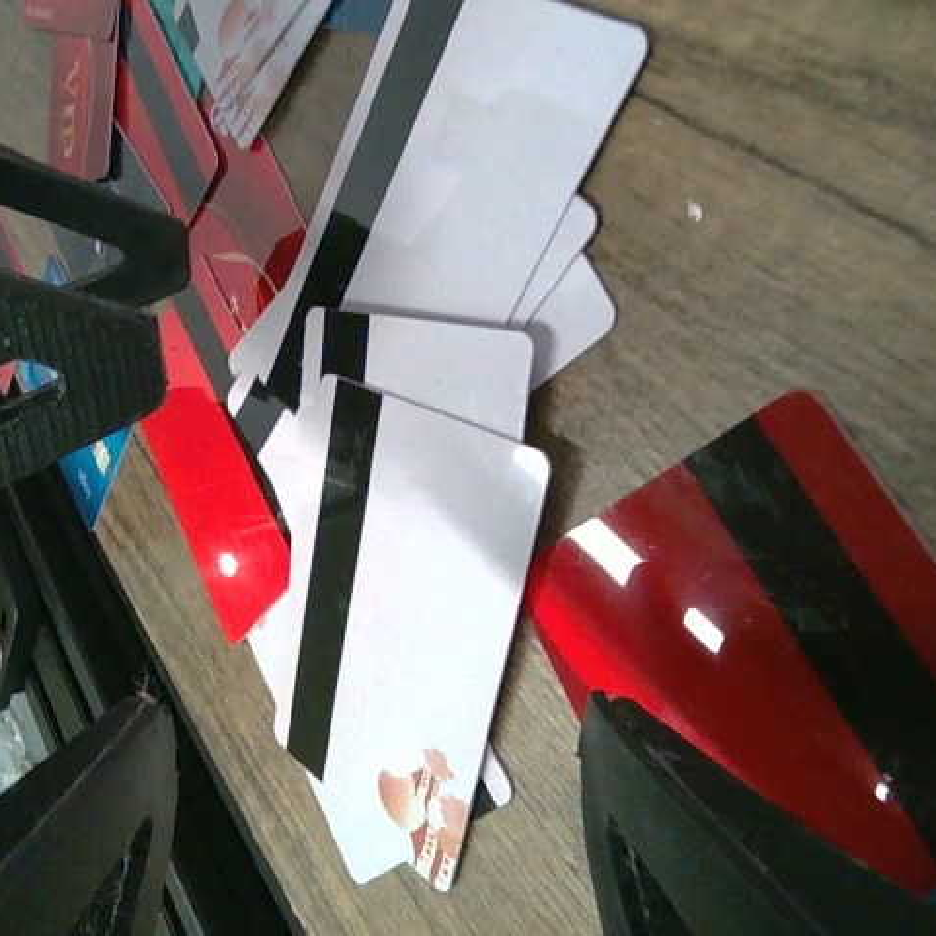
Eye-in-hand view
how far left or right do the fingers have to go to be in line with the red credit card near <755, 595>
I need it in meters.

Probably 0.048 meters right.

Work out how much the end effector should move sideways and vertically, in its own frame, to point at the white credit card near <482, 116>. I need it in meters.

You'd move 0.017 meters right and 0.071 meters up.

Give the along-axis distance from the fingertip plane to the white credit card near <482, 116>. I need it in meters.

Close to 0.065 meters.

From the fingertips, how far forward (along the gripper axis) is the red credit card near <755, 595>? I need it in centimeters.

1.0 centimeters.

